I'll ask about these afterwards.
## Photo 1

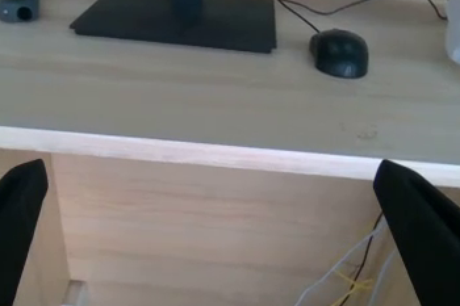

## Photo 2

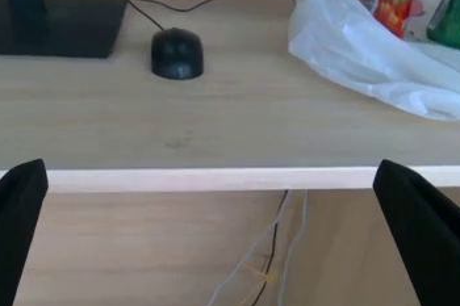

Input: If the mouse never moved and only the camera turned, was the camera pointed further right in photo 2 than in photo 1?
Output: yes
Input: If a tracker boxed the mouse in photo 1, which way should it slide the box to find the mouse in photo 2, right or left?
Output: left
